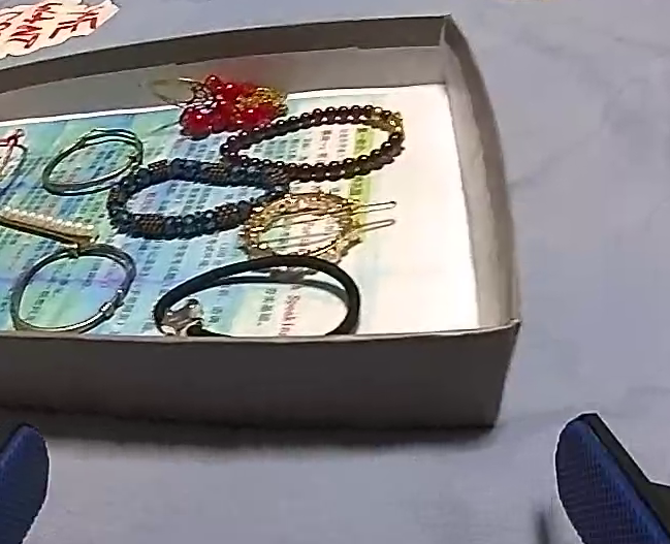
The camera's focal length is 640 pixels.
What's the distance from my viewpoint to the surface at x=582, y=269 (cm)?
18.8

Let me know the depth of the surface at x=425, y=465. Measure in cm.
14.2

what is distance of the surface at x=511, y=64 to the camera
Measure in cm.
30.0

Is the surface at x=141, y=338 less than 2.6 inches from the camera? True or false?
False.

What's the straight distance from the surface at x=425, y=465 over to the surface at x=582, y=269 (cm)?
8.5

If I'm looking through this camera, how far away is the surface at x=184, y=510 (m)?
0.141

